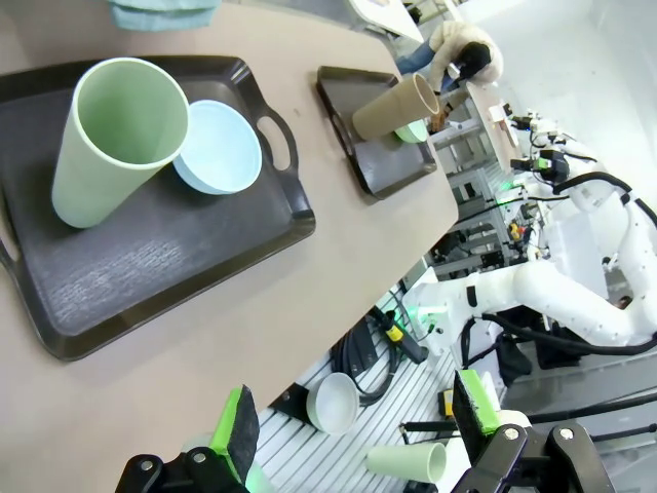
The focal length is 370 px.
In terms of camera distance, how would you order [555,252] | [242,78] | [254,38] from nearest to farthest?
1. [242,78]
2. [254,38]
3. [555,252]

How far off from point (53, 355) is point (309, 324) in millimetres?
336

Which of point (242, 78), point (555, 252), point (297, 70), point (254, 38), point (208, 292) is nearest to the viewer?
point (208, 292)

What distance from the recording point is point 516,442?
80 mm

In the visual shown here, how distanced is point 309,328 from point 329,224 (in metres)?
0.176

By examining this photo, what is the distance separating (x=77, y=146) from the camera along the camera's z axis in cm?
18.4

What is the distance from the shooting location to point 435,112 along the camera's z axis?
66.5cm

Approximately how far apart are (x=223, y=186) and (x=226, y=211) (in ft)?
0.199

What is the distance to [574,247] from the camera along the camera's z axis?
2.216 metres

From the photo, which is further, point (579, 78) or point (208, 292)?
point (579, 78)

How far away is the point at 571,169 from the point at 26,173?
1129 millimetres

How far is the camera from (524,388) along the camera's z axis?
360.4cm

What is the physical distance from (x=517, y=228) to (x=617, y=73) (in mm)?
2779

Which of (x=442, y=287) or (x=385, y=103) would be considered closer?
(x=385, y=103)

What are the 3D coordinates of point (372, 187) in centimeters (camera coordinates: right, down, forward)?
(8.7, -12.6, 71.7)

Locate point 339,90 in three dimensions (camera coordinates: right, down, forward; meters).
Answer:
(0.025, -0.334, 0.726)

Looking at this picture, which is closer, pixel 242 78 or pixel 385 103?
pixel 242 78

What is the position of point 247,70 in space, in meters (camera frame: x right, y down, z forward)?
(-0.117, -0.268, 0.497)

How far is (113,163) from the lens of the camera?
191 mm

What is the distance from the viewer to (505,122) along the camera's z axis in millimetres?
2301

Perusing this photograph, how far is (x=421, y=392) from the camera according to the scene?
0.960 meters

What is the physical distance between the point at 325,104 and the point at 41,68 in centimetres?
49.9

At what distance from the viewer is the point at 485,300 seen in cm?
90.7
